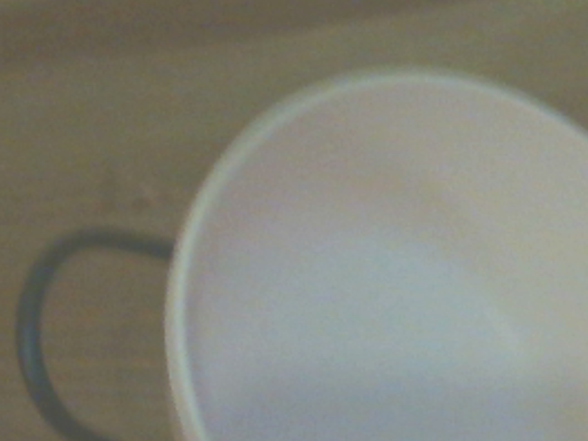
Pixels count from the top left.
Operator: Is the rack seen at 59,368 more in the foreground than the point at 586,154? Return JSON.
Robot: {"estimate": false}
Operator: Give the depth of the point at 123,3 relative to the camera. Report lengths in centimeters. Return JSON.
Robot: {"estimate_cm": 49.5}
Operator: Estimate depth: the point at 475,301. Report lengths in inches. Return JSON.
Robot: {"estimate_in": 12.3}
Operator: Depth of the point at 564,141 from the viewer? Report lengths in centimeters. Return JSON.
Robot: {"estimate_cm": 30.3}
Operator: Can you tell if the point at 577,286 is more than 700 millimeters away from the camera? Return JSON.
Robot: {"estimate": false}
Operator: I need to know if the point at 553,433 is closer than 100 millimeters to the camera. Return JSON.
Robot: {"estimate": false}
